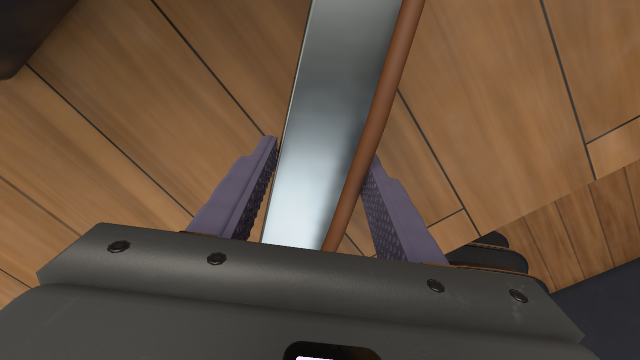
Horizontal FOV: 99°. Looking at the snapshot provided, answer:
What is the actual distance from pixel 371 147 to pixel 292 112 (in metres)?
0.060

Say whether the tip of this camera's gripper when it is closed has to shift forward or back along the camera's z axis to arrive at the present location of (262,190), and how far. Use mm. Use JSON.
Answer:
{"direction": "back", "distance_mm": 49}

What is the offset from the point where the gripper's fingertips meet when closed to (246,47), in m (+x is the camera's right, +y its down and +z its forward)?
(-0.063, -0.100, 0.033)

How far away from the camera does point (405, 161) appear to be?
0.944 feet

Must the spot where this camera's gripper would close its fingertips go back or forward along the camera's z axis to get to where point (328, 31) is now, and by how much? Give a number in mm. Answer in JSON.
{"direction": "back", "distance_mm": 44}

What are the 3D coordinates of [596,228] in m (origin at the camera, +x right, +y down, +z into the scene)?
(1.288, 0.226, 1.279)

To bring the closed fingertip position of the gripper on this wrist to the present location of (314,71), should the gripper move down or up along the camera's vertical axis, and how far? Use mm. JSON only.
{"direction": "up", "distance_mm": 52}

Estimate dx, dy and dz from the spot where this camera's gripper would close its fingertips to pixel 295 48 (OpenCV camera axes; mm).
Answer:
(-20, -99, 33)

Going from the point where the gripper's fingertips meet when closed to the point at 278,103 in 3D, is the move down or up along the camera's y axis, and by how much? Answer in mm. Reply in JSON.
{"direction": "up", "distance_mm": 56}

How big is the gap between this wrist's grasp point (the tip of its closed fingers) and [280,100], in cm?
8.7

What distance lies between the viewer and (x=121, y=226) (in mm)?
75

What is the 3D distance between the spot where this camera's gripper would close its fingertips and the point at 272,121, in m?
0.086

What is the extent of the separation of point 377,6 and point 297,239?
0.175 m

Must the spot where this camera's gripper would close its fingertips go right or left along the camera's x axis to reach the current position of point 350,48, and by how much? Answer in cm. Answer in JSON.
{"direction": "right", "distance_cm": 2.0}

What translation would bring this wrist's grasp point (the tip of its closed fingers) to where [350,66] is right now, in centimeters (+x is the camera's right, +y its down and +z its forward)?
(2.0, -5.5, -3.6)

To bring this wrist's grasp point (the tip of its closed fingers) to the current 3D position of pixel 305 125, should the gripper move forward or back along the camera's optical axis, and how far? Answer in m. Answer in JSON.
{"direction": "back", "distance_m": 0.019}

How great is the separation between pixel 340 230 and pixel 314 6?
0.139 meters

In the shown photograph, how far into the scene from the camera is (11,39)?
20.7cm

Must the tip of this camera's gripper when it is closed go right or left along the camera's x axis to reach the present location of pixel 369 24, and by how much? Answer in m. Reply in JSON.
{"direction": "right", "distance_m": 0.031}

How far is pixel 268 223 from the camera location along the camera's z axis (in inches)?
8.84
